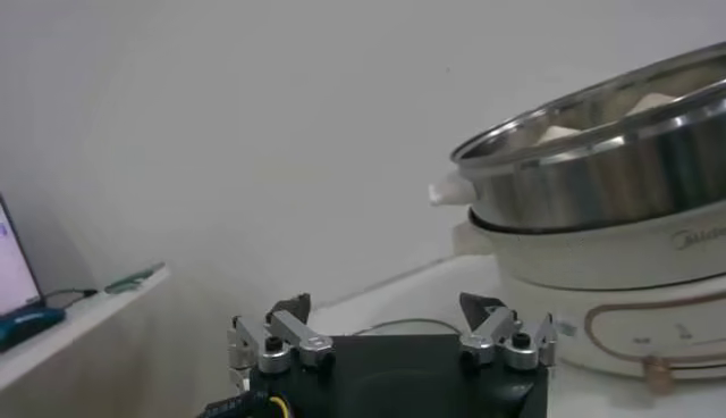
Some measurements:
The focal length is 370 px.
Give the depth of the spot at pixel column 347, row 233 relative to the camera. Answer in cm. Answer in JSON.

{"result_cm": 72.4}

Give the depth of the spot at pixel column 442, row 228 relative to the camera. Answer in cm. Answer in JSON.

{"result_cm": 71.7}

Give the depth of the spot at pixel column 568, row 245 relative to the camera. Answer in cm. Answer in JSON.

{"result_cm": 29.9}

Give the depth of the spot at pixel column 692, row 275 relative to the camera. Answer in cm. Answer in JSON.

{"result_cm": 26.5}

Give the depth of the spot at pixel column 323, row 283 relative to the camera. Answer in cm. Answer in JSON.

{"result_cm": 74.5}

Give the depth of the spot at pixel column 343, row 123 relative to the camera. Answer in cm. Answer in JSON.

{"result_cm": 68.4}

